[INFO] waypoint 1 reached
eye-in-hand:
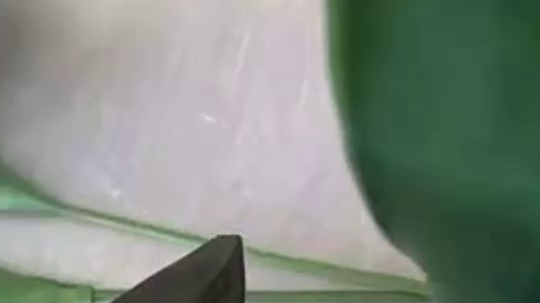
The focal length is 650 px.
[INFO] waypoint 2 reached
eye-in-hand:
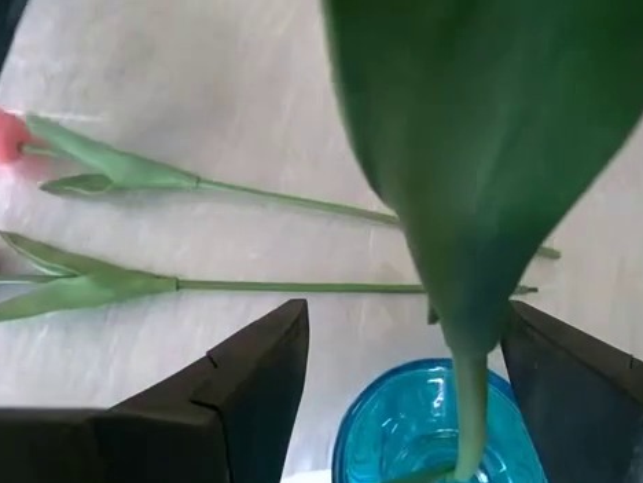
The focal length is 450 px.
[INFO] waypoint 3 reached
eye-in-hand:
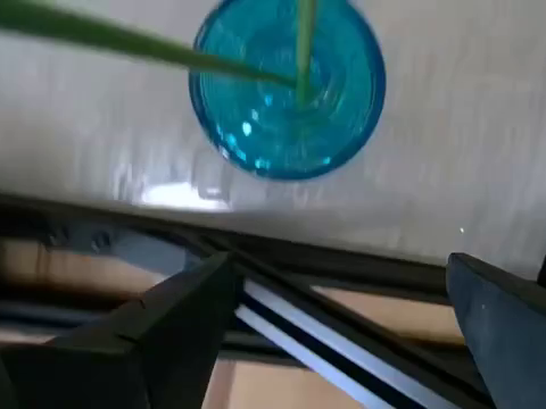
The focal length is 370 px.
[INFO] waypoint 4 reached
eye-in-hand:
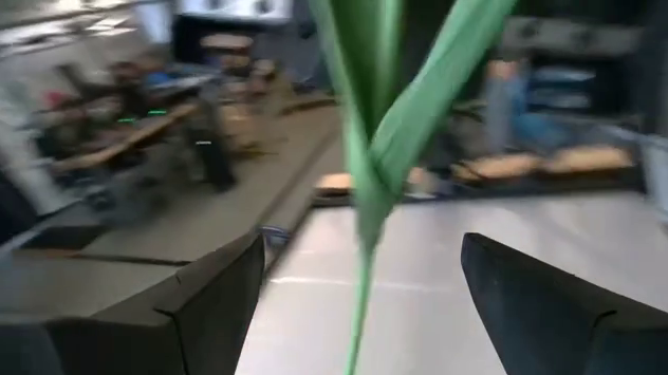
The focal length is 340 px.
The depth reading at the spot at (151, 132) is 354 cm.
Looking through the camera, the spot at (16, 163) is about 374 cm away.
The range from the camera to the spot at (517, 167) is 79 cm.
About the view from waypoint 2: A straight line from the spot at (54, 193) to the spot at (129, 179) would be 5 cm long.
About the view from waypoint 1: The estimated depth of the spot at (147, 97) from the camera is 27 cm.
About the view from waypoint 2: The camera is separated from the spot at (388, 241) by 23 cm.
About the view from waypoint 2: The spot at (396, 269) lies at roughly 23 cm from the camera.
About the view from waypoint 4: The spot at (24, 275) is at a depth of 327 cm.
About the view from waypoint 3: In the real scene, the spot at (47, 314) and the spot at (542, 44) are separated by 32 cm, point to point.
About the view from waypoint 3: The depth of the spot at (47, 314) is 21 cm.
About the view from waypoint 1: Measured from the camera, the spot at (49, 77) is 28 cm away.
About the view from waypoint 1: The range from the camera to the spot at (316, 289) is 23 cm.
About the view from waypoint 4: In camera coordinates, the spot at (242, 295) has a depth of 9 cm.
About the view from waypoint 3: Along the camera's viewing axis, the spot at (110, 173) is 21 cm out.
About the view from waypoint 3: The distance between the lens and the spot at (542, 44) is 20 cm.
